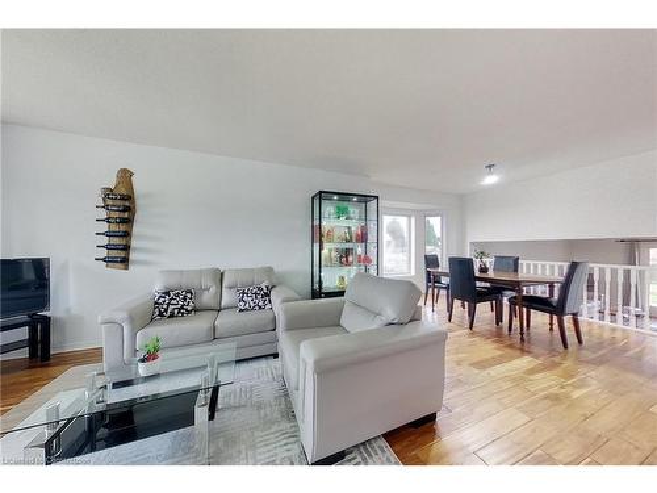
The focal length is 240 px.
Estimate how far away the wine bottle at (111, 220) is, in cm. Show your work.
Endpoints: (95, 220), (130, 220)
Physical size ≈ 39.2 cm
Size in pixels = 130 - 95 = 35 px
Distance from the camera = focal length × physical size / size in pixels = 240 × 39.2 / 35 = 268.8 cm
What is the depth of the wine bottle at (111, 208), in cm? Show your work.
Endpoints: (96, 207), (130, 208)
Physical size ≈ 38.5 cm
Size in pixels = √((130 - 96)² + (208 - 207)²) = 34 px
Distance from the camera = focal length × physical size / size in pixels = 240 × 38.5 / 34 = 271.8 cm
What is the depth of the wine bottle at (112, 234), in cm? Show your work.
Endpoints: (95, 234), (129, 233)
Physical size ≈ 38.3 cm
Size in pixels = √((129 - 95)² + (234 - 233)²) = 34 px
Distance from the camera = focal length × physical size / size in pixels = 240 × 38.3 / 34 = 270.4 cm
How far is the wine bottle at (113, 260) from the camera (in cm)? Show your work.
Endpoints: (94, 258), (128, 260)
Physical size ≈ 38.6 cm
Size in pixels = √((128 - 94)² + (260 - 258)²) = 34 px
Distance from the camera = focal length × physical size / size in pixels = 240 × 38.6 / 34 = 272.5 cm
